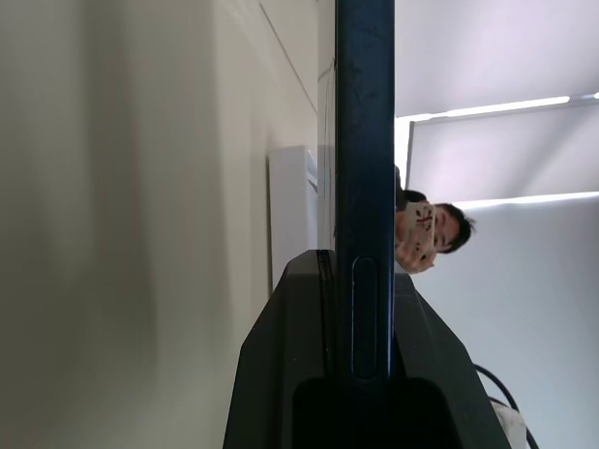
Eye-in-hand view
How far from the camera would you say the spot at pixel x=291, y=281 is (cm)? Estimated at 7.6cm.
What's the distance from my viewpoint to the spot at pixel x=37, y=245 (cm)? Depth: 9.0cm.
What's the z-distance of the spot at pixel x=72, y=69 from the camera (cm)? 10.4cm or so.
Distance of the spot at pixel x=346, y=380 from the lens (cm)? 5.9cm, roughly.
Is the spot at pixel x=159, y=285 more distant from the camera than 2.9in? Yep.
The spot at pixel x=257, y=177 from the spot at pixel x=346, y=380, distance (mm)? ~203mm
